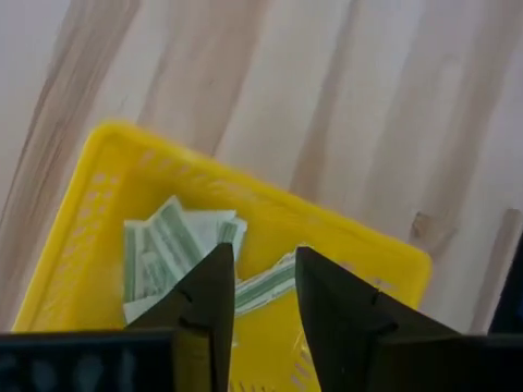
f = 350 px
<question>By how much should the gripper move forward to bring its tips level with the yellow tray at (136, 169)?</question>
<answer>approx. 0.065 meters</answer>
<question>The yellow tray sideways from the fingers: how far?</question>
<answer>left by 0.058 meters</answer>
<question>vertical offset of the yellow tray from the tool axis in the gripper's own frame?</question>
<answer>up by 0.012 meters</answer>
